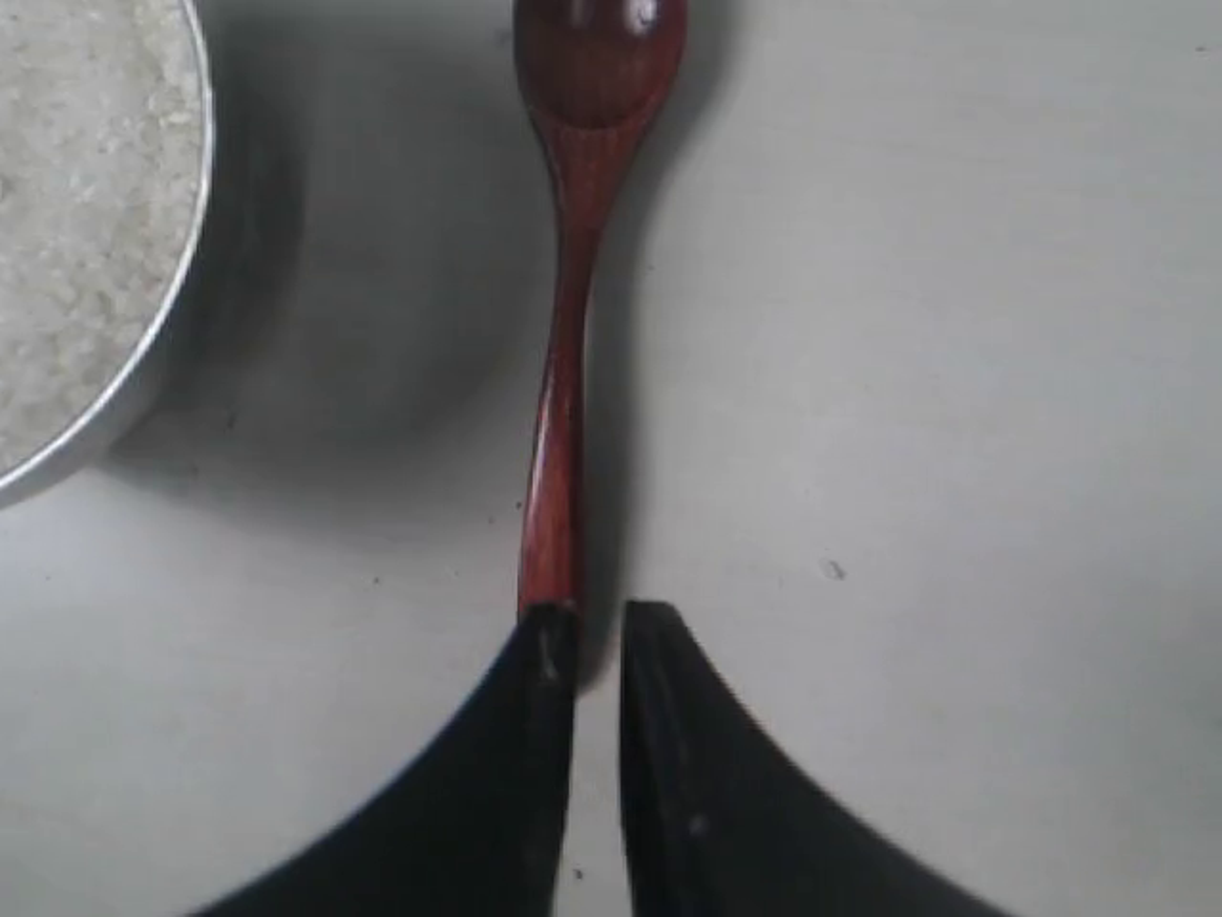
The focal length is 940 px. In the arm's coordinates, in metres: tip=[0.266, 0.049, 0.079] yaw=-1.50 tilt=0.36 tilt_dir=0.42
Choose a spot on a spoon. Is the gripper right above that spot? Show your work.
Spoon: at (596, 58)
Going straight down, the gripper lands at: (652, 549)
Gap right in the picture ≈ -0.015 m
Gap up in the picture ≈ 0.111 m
Picture right, in the arm's axes = (cos(yaw), sin(yaw)) = (cos(-1.50), sin(-1.50)) = (0.071, -0.997)
Picture up, in the arm's axes = (-sin(yaw), cos(yaw)) = (0.997, 0.071)
Move = gap right × picture right + gap up × picture up = -0.015 × (0.071, -0.997) + 0.111 × (0.997, 0.071) = (0.110, 0.023) m
New position = tip + move = (0.266, 0.049) + (0.110, 0.023) = (0.376, 0.072) m
Distance to move = √(0.110² + 0.023²) = 0.112 m
Lined up (within 0.02 m)? 0.112 ≥ 0.02, so no
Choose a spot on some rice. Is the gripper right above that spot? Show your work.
Rice: at (100, 75)
Going straight down, the gripper lands at: (652, 549)
Gap right in the picture ≈ -0.107 m
Gap up in the picture ≈ 0.095 m
Picture right, in the arm's axes = (cos(yaw), sin(yaw)) = (cos(-1.50), sin(-1.50)) = (0.071, -0.997)
Picture up, in the arm's axes = (-sin(yaw), cos(yaw)) = (0.997, 0.071)
Move = gap right × picture right + gap up × picture up = -0.107 × (0.071, -0.997) + 0.095 × (0.997, 0.071) = (0.087, 0.113) m
New position = tip + move = (0.266, 0.049) + (0.087, 0.113) = (0.353, 0.162) m
Distance to move = √(0.087² + 0.113²) = 0.143 m
Lined up (within 0.02 m)? 0.143 ≥ 0.02, so no
